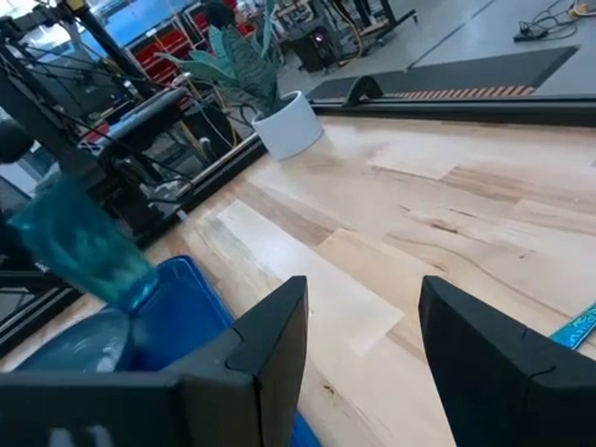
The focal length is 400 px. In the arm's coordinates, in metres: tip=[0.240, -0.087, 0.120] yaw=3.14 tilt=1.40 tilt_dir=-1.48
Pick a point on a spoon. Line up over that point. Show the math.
Spoon: at (571, 334)
Going straight down, the gripper lands: below the image
Gap right in the image ~ 0.063 m
Gap up in the image ~ 0.070 m
Image right, in the arm's axes = (cos(yaw), sin(yaw)) = (cos(3.14), sin(3.14)) = (-1.000, 0.002)
Image up, in the arm's axes = (-sin(yaw), cos(yaw)) = (-0.002, -1.000)
Move = gap right * image right + gap up * image up = 0.063 * (-1.000, 0.002) + 0.070 * (-0.002, -1.000) = (-0.063, -0.070) m
Goal = tip + move = (0.240, -0.087) + (-0.063, -0.070) = (0.177, -0.157) m
Distance to move = sqrt((-0.063)**2 + (-0.070)**2) = 0.094 m
Already lined up (within 0.02 m)? 0.094 >= 0.02, so no
